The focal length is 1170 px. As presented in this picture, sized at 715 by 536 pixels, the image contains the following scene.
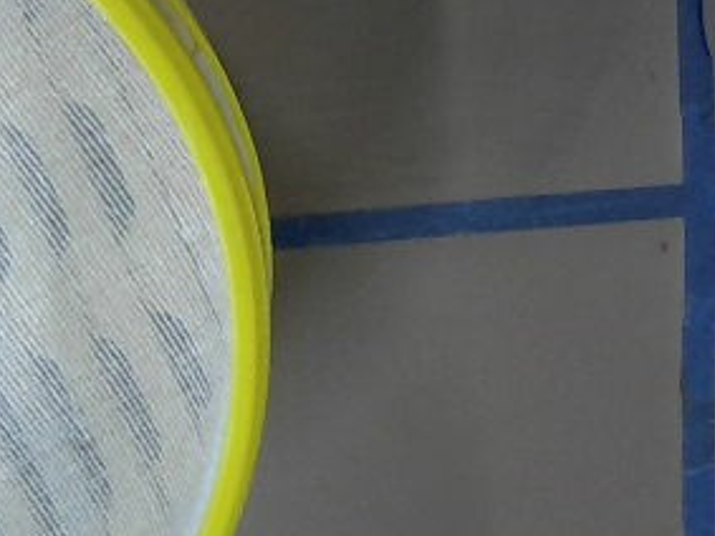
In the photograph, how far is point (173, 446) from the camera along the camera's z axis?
9.77 inches

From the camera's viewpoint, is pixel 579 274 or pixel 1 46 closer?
pixel 1 46

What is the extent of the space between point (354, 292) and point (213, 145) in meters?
0.142

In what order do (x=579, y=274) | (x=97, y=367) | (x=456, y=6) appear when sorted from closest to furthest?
(x=97, y=367), (x=456, y=6), (x=579, y=274)

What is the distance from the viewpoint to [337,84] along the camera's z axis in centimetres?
32.7

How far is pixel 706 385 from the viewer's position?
0.362 m

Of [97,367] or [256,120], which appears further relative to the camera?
[256,120]

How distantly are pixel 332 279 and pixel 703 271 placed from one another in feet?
0.355

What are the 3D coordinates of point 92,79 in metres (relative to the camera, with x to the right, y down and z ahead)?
(-0.053, -0.038, 0.228)

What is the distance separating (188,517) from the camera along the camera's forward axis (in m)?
0.248

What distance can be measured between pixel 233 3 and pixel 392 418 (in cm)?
13.1

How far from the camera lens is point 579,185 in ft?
1.122

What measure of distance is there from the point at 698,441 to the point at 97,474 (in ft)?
0.640

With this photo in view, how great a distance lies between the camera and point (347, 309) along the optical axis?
345mm

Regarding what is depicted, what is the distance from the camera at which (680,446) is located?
366 mm

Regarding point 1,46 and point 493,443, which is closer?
point 1,46

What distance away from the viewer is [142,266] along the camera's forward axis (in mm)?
241

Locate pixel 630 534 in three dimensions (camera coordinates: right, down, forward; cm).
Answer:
(8.2, 8.1, 37.2)

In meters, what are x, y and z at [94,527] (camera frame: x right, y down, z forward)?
(-0.057, 0.057, 0.255)

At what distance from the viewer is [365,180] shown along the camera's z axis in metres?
0.335

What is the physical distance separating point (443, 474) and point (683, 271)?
9.3cm

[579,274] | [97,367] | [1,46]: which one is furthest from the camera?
[579,274]

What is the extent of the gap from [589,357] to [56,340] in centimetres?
17.3
